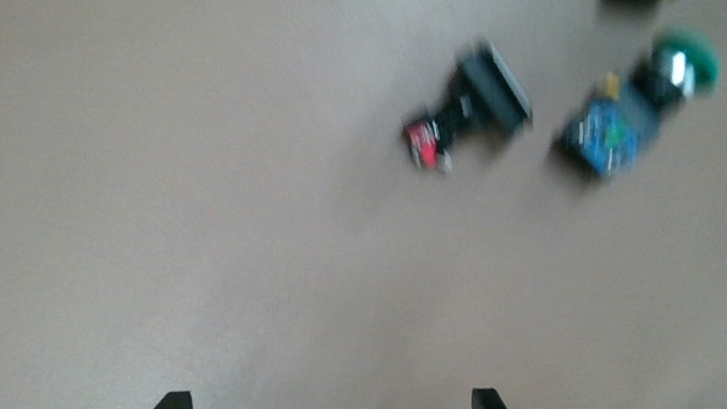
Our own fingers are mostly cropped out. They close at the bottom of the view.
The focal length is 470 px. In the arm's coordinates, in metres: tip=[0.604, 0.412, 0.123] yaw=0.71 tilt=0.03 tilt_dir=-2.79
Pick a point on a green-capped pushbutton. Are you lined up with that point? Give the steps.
Green-capped pushbutton: pixel (686, 40)
Going straight down, the gripper lands at: (350, 304)
Error right in the picture ≈ 0.175 m
Error up in the picture ≈ 0.144 m
Picture right, in the arm's axes = (cos(yaw), sin(yaw)) = (cos(0.71), sin(0.71)) = (0.758, 0.652)
Picture up, in the arm's axes = (-sin(yaw), cos(yaw)) = (-0.652, 0.758)
Move = error right × picture right + error up × picture up = 0.175 × (0.758, 0.652) + 0.144 × (-0.652, 0.758) = (0.039, 0.223) m
Target = tip + move = (0.604, 0.412) + (0.039, 0.223) = (0.643, 0.635) m
Distance to move = √(0.039² + 0.223²) = 0.226 m
Lined up (within 0.02 m)? 0.226 ≥ 0.02, so no
